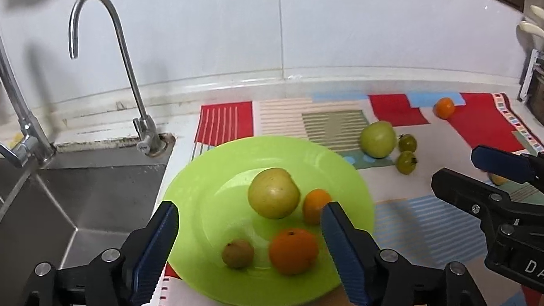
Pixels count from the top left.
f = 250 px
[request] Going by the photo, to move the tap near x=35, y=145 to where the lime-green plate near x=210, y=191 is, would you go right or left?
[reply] right
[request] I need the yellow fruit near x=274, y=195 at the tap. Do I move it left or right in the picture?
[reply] left
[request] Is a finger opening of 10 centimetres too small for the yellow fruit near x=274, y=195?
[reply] No
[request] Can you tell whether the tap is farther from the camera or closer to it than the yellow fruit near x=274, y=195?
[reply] farther
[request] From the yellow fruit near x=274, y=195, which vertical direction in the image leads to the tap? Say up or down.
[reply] up
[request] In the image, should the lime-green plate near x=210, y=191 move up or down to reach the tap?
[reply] up
